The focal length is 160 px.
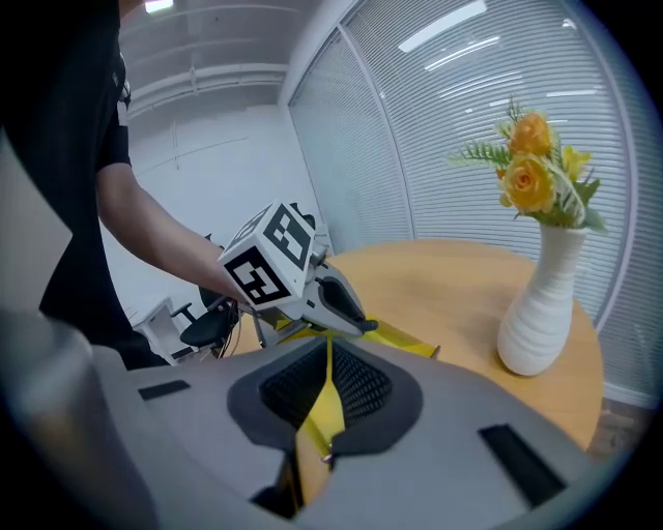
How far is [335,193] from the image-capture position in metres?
1.387

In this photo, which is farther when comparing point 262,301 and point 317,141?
point 317,141

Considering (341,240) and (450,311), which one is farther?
(341,240)

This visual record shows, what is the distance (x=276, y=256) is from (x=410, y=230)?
940 mm

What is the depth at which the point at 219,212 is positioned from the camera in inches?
55.25

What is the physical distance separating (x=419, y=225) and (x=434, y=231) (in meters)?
0.101

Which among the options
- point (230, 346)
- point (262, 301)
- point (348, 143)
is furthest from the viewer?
point (348, 143)

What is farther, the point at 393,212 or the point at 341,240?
the point at 341,240

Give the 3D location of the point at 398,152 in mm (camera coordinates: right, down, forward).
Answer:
(369, -614, 738)

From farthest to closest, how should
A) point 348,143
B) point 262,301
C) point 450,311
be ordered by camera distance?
1. point 348,143
2. point 450,311
3. point 262,301

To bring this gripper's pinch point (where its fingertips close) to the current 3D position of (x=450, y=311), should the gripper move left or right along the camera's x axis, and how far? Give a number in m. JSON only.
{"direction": "right", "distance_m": 0.263}

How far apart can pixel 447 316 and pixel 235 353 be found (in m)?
0.504

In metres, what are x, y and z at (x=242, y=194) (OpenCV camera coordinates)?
(-0.962, -0.728, 1.471)

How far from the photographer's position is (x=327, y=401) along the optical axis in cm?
19.0

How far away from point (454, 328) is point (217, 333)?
1.327 metres

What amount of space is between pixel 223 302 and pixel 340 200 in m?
1.318

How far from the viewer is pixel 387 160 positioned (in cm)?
81.6

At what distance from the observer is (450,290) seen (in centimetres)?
34.7

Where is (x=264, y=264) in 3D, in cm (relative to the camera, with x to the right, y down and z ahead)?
(-5.5, 0.2, 12.1)

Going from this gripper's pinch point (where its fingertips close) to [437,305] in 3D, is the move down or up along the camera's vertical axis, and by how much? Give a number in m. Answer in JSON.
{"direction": "down", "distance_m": 0.049}

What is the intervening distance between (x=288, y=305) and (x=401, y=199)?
0.942 m

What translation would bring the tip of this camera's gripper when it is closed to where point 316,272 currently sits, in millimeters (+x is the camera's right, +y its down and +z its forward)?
(-14, -38, 99)

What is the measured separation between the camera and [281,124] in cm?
148.6

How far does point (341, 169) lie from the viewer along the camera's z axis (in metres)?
1.180

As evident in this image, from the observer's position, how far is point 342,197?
1322 millimetres

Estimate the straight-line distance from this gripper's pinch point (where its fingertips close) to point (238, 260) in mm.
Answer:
95

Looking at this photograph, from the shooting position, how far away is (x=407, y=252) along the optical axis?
2.185 feet
